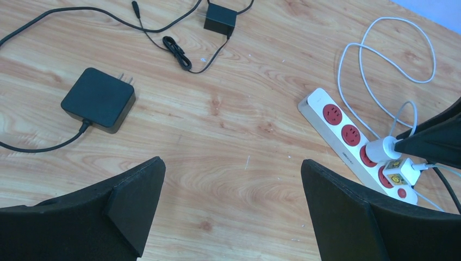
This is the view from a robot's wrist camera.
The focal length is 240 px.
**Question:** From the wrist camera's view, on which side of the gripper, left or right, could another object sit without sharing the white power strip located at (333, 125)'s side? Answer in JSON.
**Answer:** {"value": "left"}

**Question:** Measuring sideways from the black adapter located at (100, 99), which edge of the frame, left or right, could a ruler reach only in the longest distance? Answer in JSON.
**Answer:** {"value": "right"}

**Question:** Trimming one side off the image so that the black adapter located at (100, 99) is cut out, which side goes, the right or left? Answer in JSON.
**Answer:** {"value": "left"}

